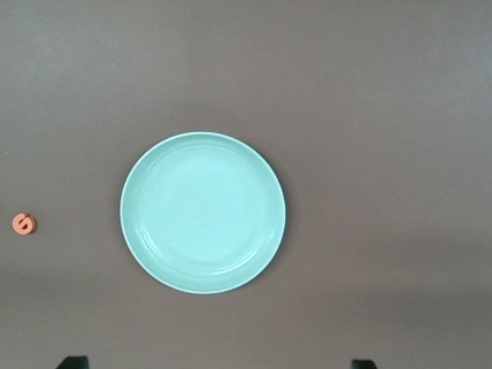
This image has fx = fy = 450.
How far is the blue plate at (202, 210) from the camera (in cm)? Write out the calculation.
True size ≈ 19.7 cm
Opposite edges: (121, 213), (284, 213)
Size in the image = 284 - 121 = 163 px
Depth = focal length · true size / size in the image = 450 · 19.7 / 163 = 54.4 cm
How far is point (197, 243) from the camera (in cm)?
56.0
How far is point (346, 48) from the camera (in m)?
0.52
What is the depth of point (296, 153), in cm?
54.2
